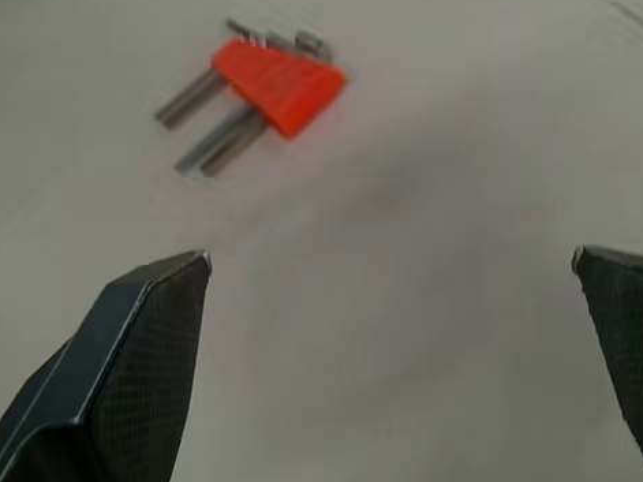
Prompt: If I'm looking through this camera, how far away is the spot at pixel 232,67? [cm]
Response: 20.3 centimeters

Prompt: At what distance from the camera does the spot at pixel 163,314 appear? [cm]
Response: 7.7 centimeters

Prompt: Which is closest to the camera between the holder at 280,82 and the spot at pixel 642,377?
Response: the spot at pixel 642,377

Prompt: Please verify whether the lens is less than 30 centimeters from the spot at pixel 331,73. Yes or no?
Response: yes

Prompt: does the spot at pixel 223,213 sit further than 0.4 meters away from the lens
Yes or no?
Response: no

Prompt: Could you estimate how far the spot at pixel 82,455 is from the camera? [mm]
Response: 58 millimeters

